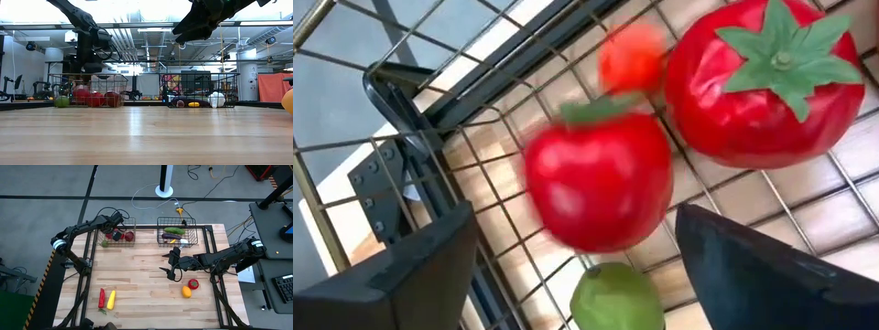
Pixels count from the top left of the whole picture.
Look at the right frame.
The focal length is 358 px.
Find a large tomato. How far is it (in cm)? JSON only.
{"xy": [764, 80], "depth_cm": 12.0}
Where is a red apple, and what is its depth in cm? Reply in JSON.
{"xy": [598, 179], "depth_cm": 14.8}
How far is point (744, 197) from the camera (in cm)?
18.2
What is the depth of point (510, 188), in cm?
24.1
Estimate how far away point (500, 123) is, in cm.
24.1
